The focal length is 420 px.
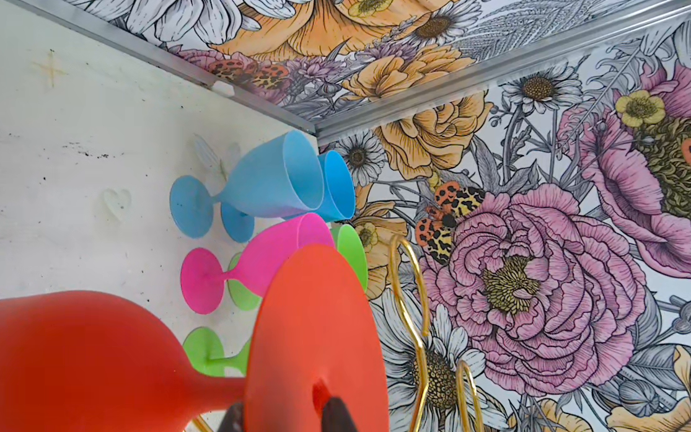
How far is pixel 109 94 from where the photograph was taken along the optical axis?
1.373ft

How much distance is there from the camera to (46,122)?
0.350 m

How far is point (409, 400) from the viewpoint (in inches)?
34.97

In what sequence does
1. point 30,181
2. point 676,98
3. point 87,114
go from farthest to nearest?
point 676,98
point 87,114
point 30,181

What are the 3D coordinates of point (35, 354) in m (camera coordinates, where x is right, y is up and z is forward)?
(-0.104, -0.043, 0.130)

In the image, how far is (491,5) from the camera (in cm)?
63.8

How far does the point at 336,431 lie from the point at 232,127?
583mm

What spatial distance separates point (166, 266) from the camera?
0.452 meters

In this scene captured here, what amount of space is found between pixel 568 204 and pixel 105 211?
0.740 metres

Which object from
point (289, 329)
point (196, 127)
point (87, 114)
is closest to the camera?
point (289, 329)

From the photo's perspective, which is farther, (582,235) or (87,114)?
(582,235)

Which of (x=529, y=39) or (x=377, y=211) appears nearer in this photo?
(x=529, y=39)

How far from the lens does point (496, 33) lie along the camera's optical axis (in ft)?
2.368

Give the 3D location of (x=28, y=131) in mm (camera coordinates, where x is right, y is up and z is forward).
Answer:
(-282, 70, 333)

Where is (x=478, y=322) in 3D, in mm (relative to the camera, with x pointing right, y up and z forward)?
(241, -183, 843)

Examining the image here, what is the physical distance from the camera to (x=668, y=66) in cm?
74.1

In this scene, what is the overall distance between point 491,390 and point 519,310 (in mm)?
147

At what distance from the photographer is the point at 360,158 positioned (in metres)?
0.944

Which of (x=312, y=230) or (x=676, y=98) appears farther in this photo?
(x=676, y=98)

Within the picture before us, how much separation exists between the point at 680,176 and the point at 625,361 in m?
0.287

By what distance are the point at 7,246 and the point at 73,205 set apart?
0.223 feet

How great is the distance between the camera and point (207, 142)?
55.7 centimetres

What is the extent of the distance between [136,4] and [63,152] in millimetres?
192
